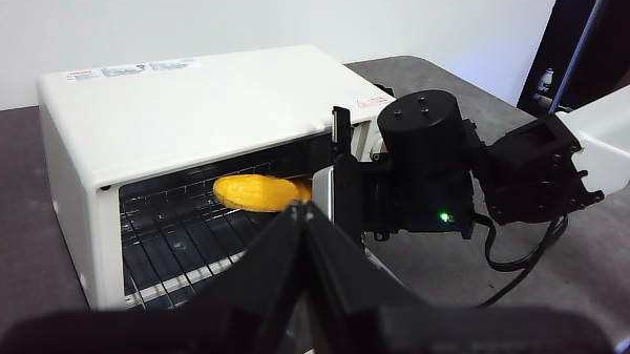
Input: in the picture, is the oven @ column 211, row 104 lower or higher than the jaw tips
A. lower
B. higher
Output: B
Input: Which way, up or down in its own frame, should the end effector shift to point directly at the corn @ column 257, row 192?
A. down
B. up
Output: A
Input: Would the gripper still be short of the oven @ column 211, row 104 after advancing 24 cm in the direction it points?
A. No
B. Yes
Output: B
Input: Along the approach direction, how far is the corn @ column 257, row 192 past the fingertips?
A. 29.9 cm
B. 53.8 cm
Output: A
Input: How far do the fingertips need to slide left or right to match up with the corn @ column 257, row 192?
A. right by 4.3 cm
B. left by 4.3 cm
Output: B
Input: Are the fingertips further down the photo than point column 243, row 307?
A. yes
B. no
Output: B
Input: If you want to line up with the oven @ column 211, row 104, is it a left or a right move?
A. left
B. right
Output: A
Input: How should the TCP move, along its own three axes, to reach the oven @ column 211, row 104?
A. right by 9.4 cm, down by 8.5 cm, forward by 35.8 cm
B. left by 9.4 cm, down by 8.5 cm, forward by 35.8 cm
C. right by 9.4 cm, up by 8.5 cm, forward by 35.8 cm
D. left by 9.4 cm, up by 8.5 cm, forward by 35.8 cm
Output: B
